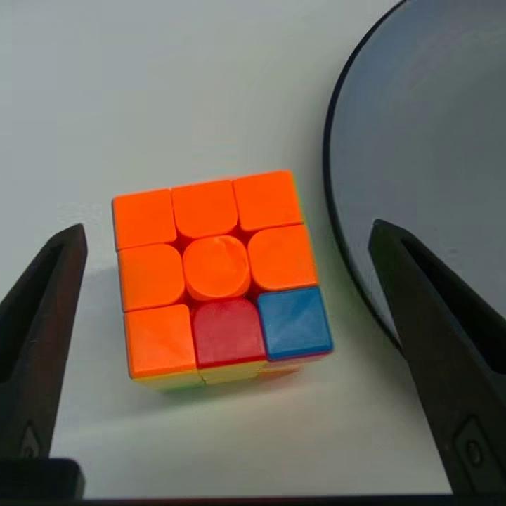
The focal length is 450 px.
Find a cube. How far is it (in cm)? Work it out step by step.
Location: (224, 313)
Edges: (121, 296), (315, 267)
Span in pixels = √((315 - 121)² + (296 - 267)²) = 196 px
Physical span ≈ 5.8 cm
Distance = focal length × physical span / span in pixels = 450 × 5.8 / 196 = 13.3 cm
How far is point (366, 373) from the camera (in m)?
0.176
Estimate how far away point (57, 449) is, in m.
0.172
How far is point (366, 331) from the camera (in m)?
0.181
